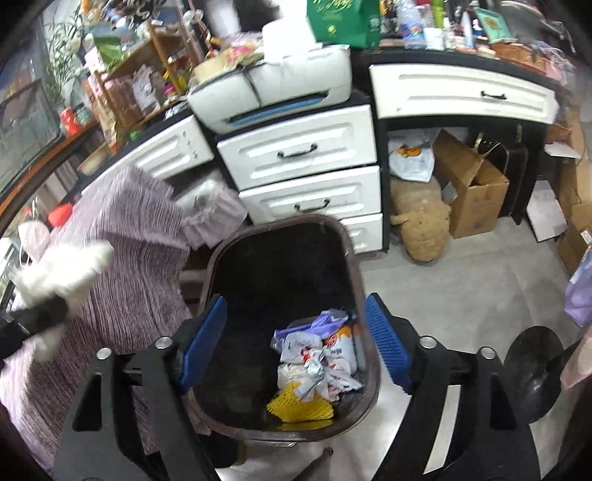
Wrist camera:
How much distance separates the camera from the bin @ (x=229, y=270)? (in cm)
35.8 cm
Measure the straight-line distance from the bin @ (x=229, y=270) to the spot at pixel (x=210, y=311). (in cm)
27.4 cm
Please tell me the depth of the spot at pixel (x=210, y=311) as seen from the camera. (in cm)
9.4 cm
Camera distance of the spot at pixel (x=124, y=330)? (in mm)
179 mm
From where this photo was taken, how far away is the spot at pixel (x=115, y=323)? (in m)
0.172 m
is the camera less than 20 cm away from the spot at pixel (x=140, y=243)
No
